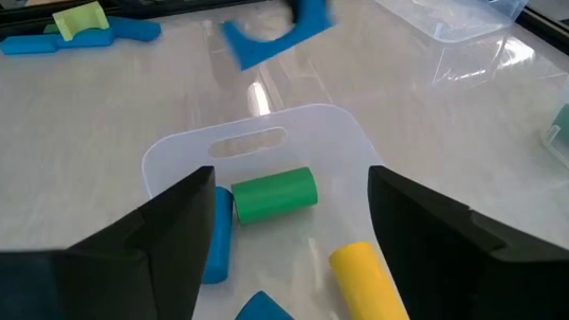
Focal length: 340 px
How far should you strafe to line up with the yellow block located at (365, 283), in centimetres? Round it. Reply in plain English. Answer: 5 centimetres right or so.
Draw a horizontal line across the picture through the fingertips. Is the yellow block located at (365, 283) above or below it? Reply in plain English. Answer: The yellow block located at (365, 283) appears below the fingertips in the picture.
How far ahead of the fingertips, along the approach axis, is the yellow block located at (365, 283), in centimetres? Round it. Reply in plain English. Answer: About 6 centimetres.
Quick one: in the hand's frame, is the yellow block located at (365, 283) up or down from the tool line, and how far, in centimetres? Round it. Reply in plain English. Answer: Nudge it 10 centimetres down.
